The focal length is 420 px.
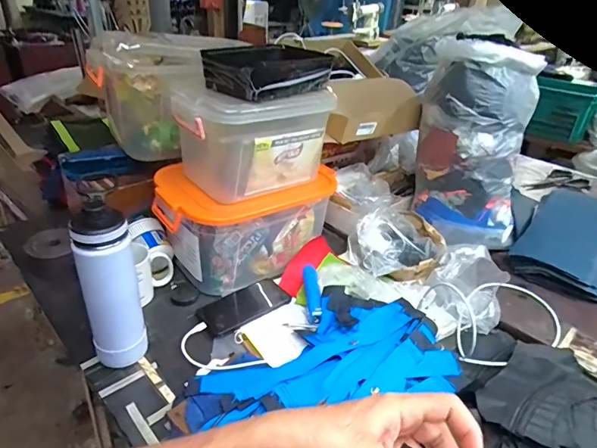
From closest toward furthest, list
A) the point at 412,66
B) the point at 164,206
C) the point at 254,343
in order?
the point at 254,343
the point at 164,206
the point at 412,66

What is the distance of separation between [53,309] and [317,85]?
603 mm

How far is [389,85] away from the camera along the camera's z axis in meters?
1.130

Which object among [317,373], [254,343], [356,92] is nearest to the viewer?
[317,373]

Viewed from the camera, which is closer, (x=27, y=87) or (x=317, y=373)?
(x=317, y=373)

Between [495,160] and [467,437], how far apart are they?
0.650 metres

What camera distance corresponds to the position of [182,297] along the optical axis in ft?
2.584

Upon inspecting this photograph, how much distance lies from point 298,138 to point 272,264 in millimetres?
254

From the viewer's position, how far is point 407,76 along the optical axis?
1.275 meters

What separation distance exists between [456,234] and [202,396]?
61.4cm

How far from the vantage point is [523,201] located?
3.919ft

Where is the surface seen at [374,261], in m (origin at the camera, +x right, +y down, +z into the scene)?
(0.149, 0.073, 0.824)

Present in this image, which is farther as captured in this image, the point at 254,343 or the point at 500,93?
the point at 500,93

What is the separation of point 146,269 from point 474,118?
2.250 ft

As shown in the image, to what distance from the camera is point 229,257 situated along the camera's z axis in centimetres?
76.6

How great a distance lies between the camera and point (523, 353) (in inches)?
28.00

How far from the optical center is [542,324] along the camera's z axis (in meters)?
0.778

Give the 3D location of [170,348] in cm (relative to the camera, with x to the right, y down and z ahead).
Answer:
(-21.0, 20.5, 69.3)

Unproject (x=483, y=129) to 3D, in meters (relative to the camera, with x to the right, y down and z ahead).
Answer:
(0.370, -0.190, 0.842)

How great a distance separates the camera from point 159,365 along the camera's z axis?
66.5 cm

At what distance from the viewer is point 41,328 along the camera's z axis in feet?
5.222

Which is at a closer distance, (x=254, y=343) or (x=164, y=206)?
(x=254, y=343)

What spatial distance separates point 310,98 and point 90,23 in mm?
1800
